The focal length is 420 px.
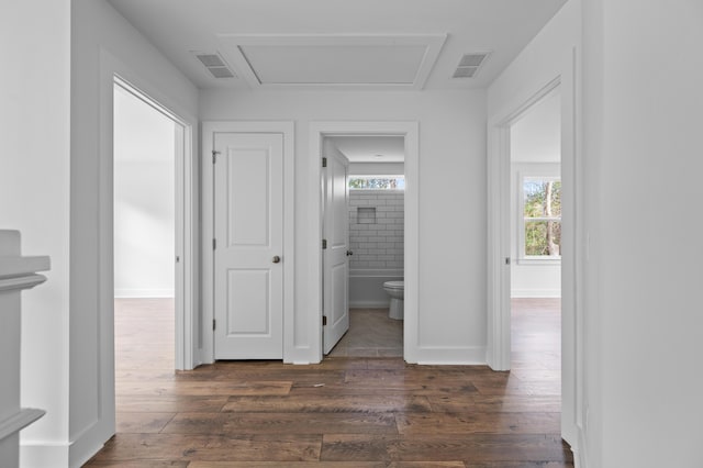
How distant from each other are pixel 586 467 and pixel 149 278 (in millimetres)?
7408

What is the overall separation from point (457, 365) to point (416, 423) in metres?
1.16

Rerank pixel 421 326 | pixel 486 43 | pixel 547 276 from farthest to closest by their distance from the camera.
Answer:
pixel 547 276 > pixel 421 326 > pixel 486 43

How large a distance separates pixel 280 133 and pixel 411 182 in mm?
1143

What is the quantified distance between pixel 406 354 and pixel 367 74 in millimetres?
2216

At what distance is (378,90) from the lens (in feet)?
11.2

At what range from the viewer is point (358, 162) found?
615 centimetres

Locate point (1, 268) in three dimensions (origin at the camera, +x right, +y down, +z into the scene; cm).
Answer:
(-34, 3, 41)

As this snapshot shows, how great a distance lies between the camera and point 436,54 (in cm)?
275

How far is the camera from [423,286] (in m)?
3.44

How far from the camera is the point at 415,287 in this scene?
134 inches

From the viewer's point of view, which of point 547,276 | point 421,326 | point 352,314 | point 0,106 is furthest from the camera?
point 547,276

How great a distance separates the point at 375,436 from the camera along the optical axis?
2.17 metres

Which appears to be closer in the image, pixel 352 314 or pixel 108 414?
pixel 108 414

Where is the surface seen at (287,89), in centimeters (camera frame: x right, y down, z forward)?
(-52, -117, 339)

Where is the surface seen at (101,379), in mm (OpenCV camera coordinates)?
(-1276, 743, 2137)

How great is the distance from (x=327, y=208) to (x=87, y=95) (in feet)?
6.64

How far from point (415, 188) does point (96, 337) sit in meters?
2.40

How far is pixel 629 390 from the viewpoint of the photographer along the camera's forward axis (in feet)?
0.67

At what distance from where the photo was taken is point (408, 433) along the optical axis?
7.25ft

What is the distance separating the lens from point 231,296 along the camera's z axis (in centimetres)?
346

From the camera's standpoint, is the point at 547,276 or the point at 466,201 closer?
the point at 466,201

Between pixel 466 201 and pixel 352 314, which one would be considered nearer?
pixel 466 201
